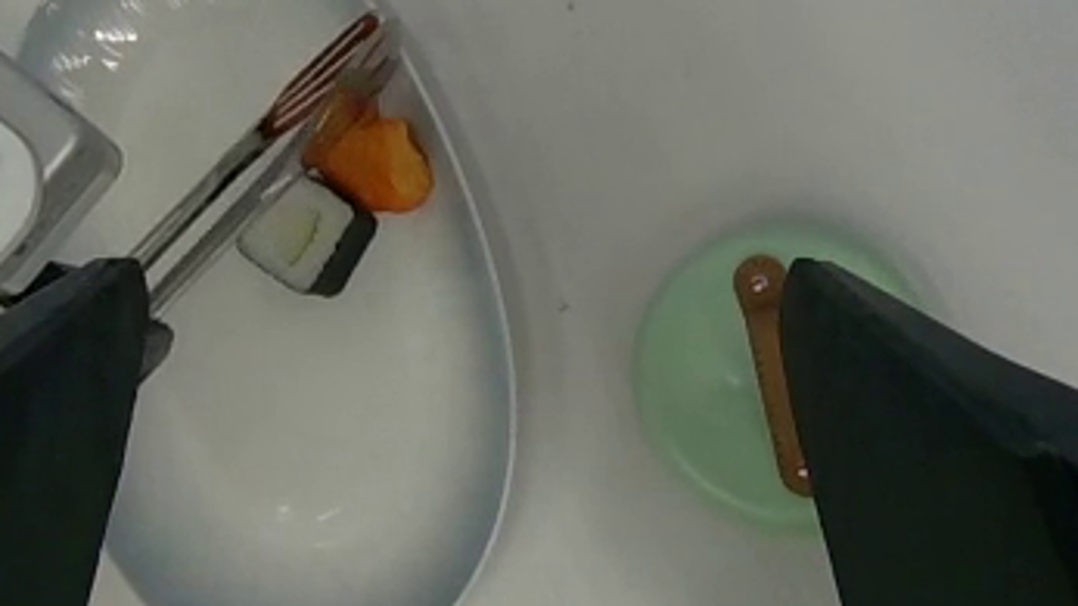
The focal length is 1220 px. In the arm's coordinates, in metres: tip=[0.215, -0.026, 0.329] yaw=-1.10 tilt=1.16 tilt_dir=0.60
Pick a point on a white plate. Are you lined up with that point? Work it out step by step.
White plate: pixel (312, 492)
Going straight down, the gripper lands at: (715, 401)
Error right in the picture ≈ -0.157 m
Error up in the picture ≈ -0.031 m
Picture right, in the arm's axes = (cos(yaw), sin(yaw)) = (cos(-1.10), sin(-1.10)) = (0.454, -0.891)
Picture up, in the arm's axes = (-sin(yaw), cos(yaw)) = (0.891, 0.454)
Move = error right × picture right + error up × picture up = -0.157 × (0.454, -0.891) + (-0.031) × (0.891, 0.454) = (-0.099, 0.126) m
Goal = tip + move = (0.215, -0.026) + (-0.099, 0.126) = (0.116, 0.100) m
Length of the move = √((-0.099)² + 0.126²) = 0.160 m
Lined up (within 0.02 m)? 0.160 ≥ 0.02, so no
